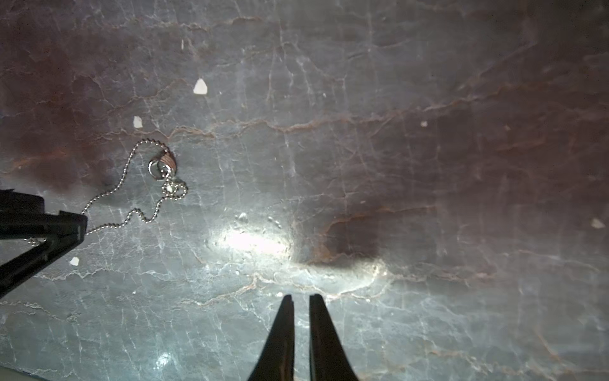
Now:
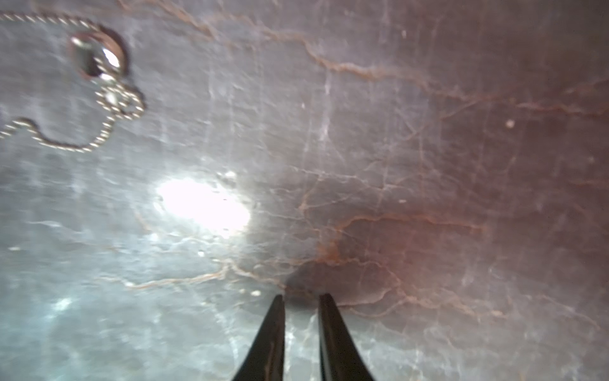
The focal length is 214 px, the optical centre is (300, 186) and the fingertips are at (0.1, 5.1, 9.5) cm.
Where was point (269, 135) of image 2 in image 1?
[260, 183]
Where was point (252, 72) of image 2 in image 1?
[240, 149]
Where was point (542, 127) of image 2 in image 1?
[451, 118]
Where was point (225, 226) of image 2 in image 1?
[248, 250]
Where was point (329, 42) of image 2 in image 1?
[280, 116]
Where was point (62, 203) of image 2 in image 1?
[154, 258]
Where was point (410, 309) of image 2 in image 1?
[401, 286]
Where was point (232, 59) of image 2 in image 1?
[227, 145]
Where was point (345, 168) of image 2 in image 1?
[314, 190]
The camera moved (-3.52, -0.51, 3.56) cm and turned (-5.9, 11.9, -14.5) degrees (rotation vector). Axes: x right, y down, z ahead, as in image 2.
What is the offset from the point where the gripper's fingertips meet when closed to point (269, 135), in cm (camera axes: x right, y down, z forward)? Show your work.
In image 1: (260, 183)
Lens distortion: small
Corrected for the turn = (260, 183) rotated by (5.9, -11.9, 14.5) degrees = (216, 144)
Parallax in x = 216 - 269 = -53 px
Pixels from centre = 216 - 300 = -84 px
Depth = (focal length × move right - pixels from centre × move ahead) / parallax = (214 × (-3.52) - (-84) × 3.56) / (-53) = (-753.28 - (-299.04)) / (-53) = -454.24 / (-53) = 8.6 cm
Right of the camera = (x - centre x) × depth / focal length = (269 - 300) × 8.6 / 214 = -1.2 cm
Down from the camera = (y - centre y) × depth / focal length = (135 - 186) × 8.6 / 214 = -2.0 cm
Offset = (right, down, depth) - fingertips = (-1.2, -2.0, 8.6) - (0.1, 5.1, 9.5) = (-1.3, -7.1, -0.9) cm
Between the fingers? no
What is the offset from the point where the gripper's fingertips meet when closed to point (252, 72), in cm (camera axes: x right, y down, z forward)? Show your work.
In image 1: (240, 149)
Lens distortion: small
Corrected for the turn = (240, 149) rotated by (5.9, -11.9, 14.5) degrees = (202, 100)
Parallax in x = 202 - 252 = -50 px
Pixels from centre = 202 - 300 = -98 px
Depth = (focal length × move right - pixels from centre × move ahead) / parallax = (214 × (-3.52) - (-98) × 3.56) / (-50) = (-753.28 - (-348.88)) / (-50) = -404.4 / (-50) = 8.1 cm
Right of the camera ≈ -1.8 cm
Down from the camera ≈ -4.0 cm
Offset = (right, down, depth) - fingertips = (-1.8, -4.0, 8.1) - (0.1, 5.1, 9.5) = (-1.9, -9.1, -1.4) cm
Between the fingers? no
